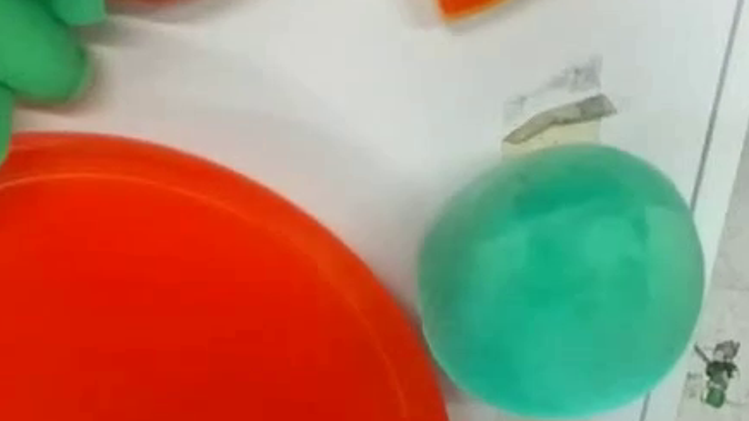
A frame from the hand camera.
**Question:** If the smooth teal-green ball were pushed a little toward the left edge of the frame, would it get farther from the centre?
**Answer:** no

**Question:** If a curtain were drawn across the photo starting from the left edge, would the smooth teal-green ball be hidden before the centre is?
**Answer:** no

**Question:** Would the orange plate at column 59, row 365 get closer to the centre if the camera's view shifted right?
**Answer:** no

**Question:** With the camera held level facing north, which way from centre lies the orange plate at column 59, row 365, west or east?
**Answer:** west

